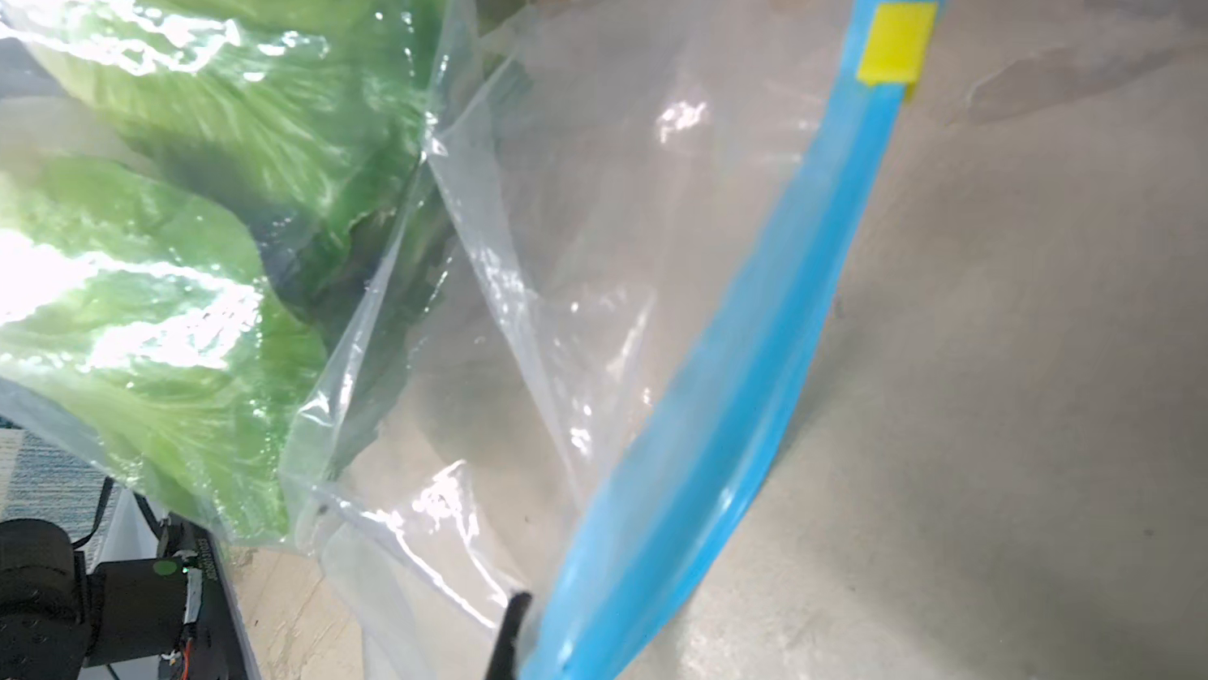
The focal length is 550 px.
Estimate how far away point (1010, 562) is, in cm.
11.5
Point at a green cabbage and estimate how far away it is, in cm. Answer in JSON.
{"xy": [83, 277], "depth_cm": 12.9}
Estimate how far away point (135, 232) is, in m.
0.127
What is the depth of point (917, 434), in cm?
13.0
